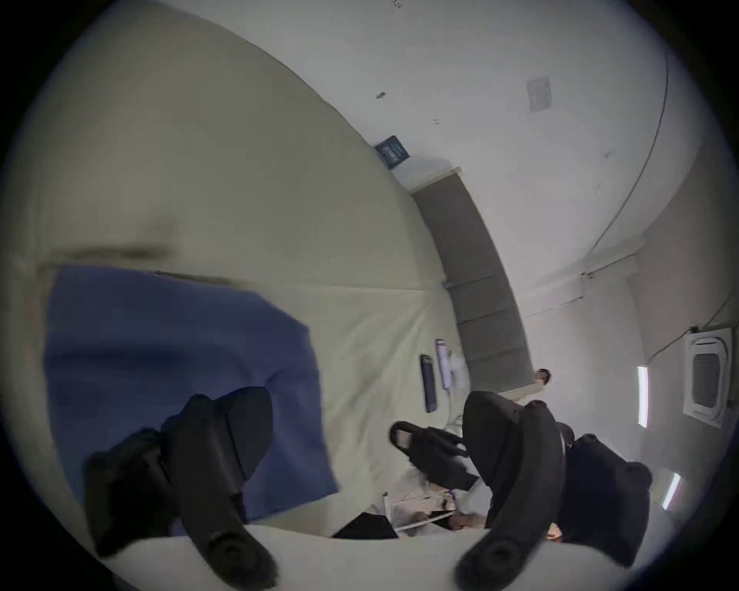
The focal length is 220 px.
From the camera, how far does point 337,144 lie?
528mm

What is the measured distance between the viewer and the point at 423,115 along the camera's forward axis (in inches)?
30.69

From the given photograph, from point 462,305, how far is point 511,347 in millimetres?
269

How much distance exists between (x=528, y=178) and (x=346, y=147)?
57.42 inches

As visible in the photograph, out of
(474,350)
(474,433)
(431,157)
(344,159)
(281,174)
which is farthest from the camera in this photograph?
(431,157)

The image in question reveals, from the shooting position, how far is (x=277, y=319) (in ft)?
0.654

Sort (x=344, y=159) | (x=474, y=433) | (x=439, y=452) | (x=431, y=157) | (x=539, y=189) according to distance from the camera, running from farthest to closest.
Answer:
1. (x=539, y=189)
2. (x=431, y=157)
3. (x=344, y=159)
4. (x=439, y=452)
5. (x=474, y=433)

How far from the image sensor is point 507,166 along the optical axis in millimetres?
1098

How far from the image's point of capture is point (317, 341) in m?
0.263

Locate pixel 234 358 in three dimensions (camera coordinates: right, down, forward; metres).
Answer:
(-0.108, 0.049, 0.148)

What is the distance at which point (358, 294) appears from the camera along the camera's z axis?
1.261 feet

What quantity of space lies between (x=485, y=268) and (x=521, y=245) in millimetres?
1222

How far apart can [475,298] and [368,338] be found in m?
0.646

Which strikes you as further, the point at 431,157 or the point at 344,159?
the point at 431,157

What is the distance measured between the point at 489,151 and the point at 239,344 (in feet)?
4.865

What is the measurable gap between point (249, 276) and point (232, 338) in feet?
0.243

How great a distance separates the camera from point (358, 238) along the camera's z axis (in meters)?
0.453

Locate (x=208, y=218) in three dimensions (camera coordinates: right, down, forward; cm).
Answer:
(-15.8, -7.7, 16.7)

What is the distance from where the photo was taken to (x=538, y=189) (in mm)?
1300

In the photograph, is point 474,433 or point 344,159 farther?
point 344,159

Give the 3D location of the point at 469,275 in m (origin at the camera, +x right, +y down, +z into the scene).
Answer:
(0.428, -0.092, 0.878)

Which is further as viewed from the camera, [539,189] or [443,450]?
[539,189]

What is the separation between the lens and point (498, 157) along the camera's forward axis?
1030 millimetres
